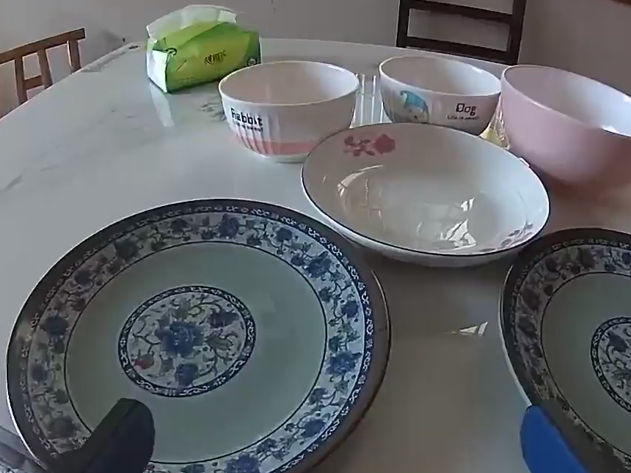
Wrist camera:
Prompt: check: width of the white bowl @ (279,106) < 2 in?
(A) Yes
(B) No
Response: (B) No

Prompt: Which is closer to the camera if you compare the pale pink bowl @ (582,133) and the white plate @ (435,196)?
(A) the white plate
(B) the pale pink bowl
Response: (B) the pale pink bowl

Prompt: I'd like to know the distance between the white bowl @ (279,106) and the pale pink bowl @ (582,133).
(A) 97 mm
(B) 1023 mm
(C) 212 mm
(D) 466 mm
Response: (C) 212 mm

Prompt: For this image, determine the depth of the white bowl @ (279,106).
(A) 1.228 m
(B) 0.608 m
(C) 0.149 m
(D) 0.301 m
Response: (D) 0.301 m

